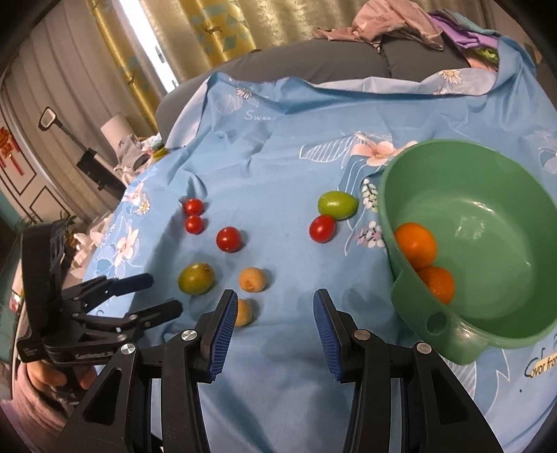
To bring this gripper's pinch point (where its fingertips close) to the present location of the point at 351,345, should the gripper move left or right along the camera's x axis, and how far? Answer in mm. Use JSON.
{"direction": "right", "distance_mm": 28}

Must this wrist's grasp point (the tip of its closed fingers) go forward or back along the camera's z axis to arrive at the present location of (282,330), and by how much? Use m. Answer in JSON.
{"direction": "forward", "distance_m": 0.028}

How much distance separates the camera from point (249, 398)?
0.452 ft

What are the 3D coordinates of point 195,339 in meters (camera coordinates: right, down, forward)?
(-0.032, 0.039, 0.073)

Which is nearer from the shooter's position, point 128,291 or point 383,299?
point 383,299

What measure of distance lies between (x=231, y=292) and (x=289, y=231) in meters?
0.15

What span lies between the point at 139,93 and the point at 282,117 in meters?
0.97

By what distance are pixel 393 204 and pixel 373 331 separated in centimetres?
10.7

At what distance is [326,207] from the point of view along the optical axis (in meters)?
0.23

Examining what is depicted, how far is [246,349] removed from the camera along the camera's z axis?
149 millimetres

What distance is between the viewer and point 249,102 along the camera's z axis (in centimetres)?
50.8

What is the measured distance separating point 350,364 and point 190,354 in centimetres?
5.9

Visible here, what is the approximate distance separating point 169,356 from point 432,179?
10.24 inches

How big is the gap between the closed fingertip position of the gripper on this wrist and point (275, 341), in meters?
0.04

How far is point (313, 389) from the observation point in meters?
0.13

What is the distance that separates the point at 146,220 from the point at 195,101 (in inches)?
15.53

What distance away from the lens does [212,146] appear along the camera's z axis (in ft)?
1.59

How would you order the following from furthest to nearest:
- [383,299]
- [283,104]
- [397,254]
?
[283,104] → [383,299] → [397,254]

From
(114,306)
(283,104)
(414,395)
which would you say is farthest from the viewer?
(283,104)

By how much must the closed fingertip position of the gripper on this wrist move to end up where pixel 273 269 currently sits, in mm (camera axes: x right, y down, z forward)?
(-5, -4, 96)

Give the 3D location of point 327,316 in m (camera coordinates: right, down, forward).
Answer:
(0.023, 0.035, 0.091)

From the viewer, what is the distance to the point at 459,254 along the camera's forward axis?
15.5 centimetres

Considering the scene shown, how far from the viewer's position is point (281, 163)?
315 mm

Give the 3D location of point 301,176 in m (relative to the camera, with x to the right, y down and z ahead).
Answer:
(0.035, -0.091, 0.301)

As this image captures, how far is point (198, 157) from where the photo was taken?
1.551ft

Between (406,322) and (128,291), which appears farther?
(128,291)

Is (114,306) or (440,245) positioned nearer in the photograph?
(440,245)
